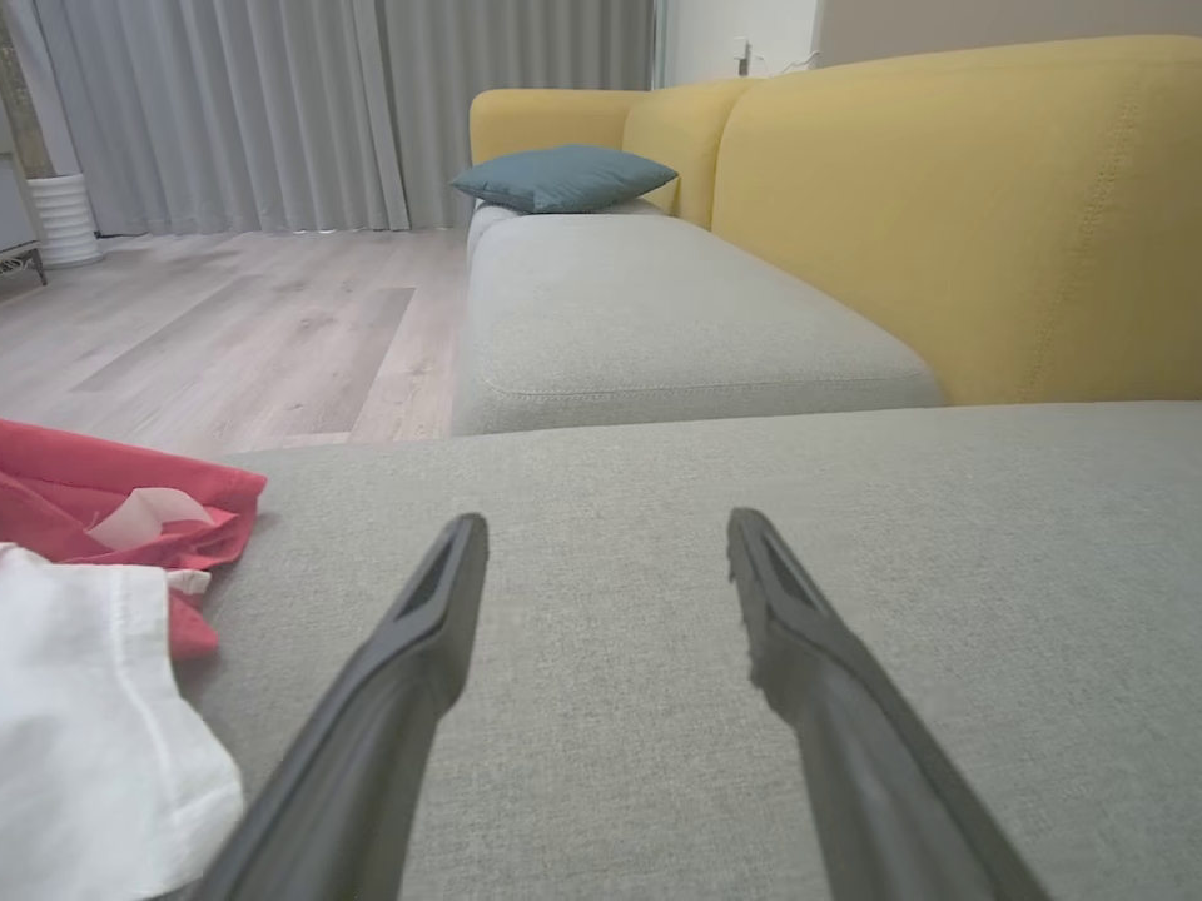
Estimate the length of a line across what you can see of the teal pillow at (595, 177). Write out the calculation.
Actual size ≈ 65.0 cm
Endpoints: (452, 183), (676, 174)
Size in pixels = √((676 − 452)² + (183 − 174)²) = 224 px
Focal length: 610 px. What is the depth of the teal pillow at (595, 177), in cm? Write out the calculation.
Distance from the camera = focal length × actual size ÷ size in pixels = 610 × 65.0 ÷ 224 = 177.0 cm
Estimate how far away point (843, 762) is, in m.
0.07
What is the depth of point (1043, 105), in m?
0.61
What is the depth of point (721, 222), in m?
1.51
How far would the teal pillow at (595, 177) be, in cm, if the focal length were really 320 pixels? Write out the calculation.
Distance from the camera = focal length × actual size ÷ size in pixels = 320 × 65.0 ÷ 224 = 92.9 cm
